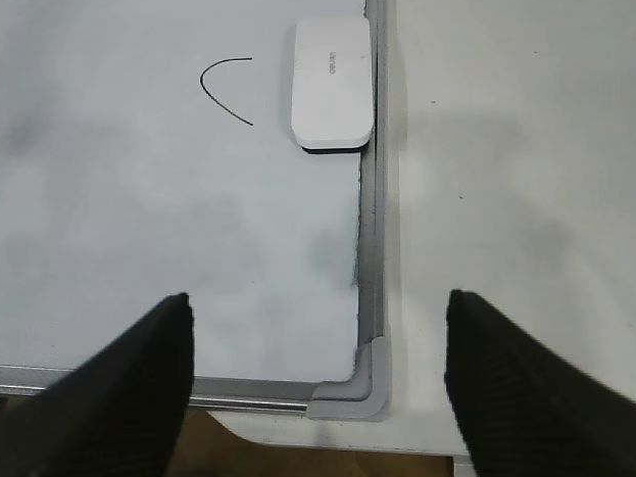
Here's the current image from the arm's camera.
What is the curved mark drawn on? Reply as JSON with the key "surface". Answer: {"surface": "whiteboard"}
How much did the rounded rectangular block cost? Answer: I can't tell from the photo how much the block cost.
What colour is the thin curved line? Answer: The thin curved line is black.
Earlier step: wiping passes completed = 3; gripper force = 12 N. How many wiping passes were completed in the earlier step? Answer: 3 wiping passes were completed in the earlier step.
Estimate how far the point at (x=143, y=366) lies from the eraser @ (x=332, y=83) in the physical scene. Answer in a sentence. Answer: Going straight from the eraser @ (x=332, y=83) to the point at (x=143, y=366) covers 340 millimetres.
